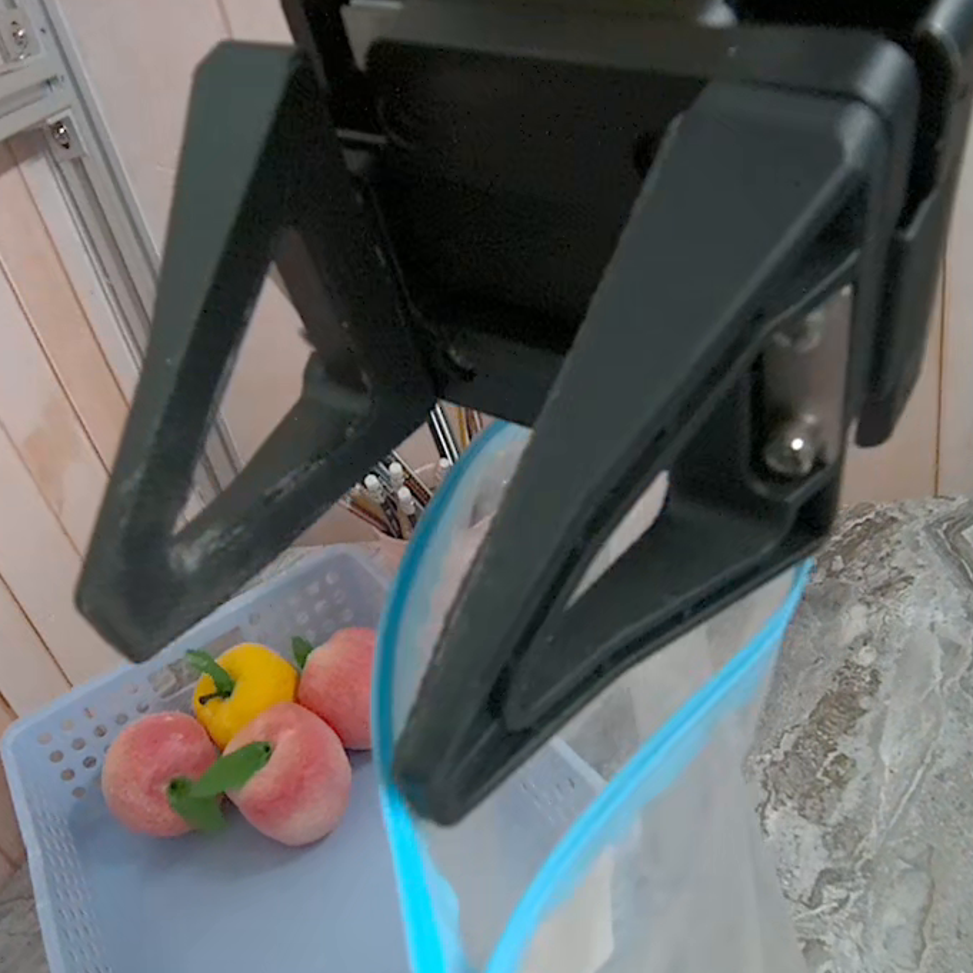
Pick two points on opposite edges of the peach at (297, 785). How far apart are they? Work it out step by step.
Physical size ≈ 7.4 cm
Endpoints: (248, 723), (332, 829)
Size in the image = sqrt((332 - 248)^2 + (829 - 723)^2) = 135 px
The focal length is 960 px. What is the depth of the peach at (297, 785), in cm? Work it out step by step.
Depth = focal length * physical size / size in the image = 960 * 7.4 / 135 = 52.6 cm
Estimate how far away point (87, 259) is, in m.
0.70
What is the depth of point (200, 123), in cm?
12.7
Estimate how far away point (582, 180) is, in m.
0.13
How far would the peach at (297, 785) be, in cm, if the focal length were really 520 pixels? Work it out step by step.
Depth = focal length * physical size / size in the image = 520 * 7.4 / 135 = 28.5 cm
